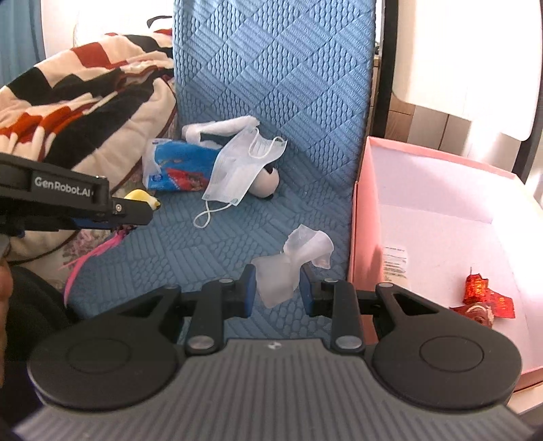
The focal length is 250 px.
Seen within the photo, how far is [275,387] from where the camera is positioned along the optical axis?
0.04 m

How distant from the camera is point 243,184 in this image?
36.9 centimetres

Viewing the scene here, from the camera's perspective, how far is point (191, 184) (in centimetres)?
41.6

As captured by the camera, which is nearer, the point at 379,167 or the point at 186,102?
the point at 379,167

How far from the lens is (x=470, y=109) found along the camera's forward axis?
286mm

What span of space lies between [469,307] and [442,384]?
0.28 metres

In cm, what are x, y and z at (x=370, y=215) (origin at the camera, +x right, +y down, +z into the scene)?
(9.6, 0.8, 24.1)

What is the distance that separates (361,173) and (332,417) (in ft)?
1.23

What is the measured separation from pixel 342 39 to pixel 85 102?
46.7cm

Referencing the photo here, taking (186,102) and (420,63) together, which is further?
(186,102)

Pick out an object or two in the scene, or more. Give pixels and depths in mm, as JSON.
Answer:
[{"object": "blue backrest", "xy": [272, 61], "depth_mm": 352}, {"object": "pink box", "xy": [431, 217], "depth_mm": 377}, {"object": "crumpled translucent white cloth", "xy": [288, 263], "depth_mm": 142}]

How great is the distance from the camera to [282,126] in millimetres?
424

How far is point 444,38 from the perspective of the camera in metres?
0.24

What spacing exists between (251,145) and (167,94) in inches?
7.83

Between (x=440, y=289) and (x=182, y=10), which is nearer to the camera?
(x=440, y=289)

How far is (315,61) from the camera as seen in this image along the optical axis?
33.1cm

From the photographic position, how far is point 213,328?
61mm

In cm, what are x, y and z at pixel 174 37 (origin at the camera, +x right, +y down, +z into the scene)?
(-18.4, -31.2, 35.4)
